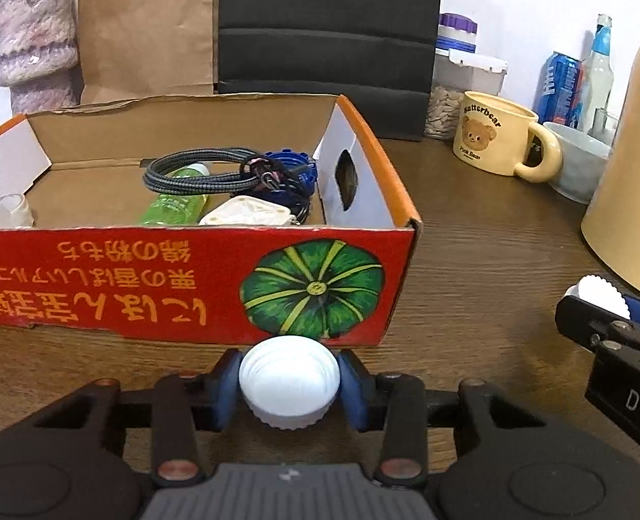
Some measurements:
1. Can you measure the surface at (359, 43) to the surface at (207, 129) in millimeters?
203 mm
2. Next: the white bottle cap @ (288, 387) or the surface at (508, 345), which is closer to the camera?
the white bottle cap @ (288, 387)
3. What is the distance between the camera and the orange pumpkin box @ (150, 276) in millimeters?
144 mm
4. depth of the surface at (310, 237)
Give it in millimeters.
138 mm
5. Guess how far the surface at (330, 51) is from the lens. Give it in millimeters.
387 mm
6. Which is nearer to the camera, would you say: the surface at (307, 517) or the surface at (314, 259)?
the surface at (307, 517)
7. distance camera the surface at (207, 129)
Give it in millimeters.
326 mm
8. Estimate, in the real 3D scene, the distance from the orange pumpkin box @ (150, 276) to the white bottle cap @ (288, 387). Give it in millimeters.
71 mm
